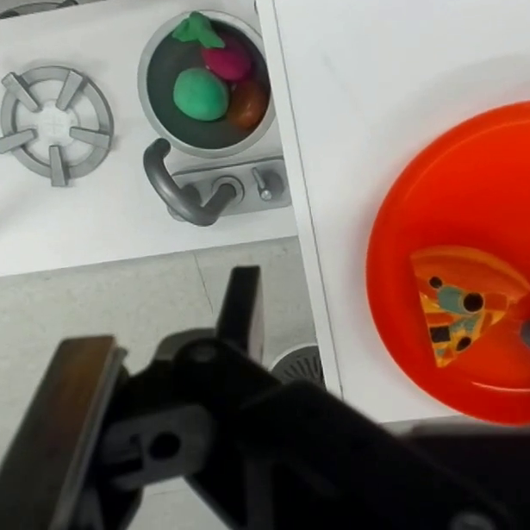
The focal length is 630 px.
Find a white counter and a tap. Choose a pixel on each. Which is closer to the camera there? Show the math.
White counter: pixel (117, 233), depth ≈ 79.0 cm
Tap: pixel (171, 190), depth ≈ 58.8 cm
Depths: 58.8 < 79.0
Answer: tap
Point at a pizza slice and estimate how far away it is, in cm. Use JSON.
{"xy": [460, 302], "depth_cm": 34.1}
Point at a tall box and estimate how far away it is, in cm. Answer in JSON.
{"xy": [503, 13], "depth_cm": 32.5}
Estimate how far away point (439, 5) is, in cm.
32.5
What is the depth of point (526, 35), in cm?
32.8
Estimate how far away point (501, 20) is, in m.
0.327
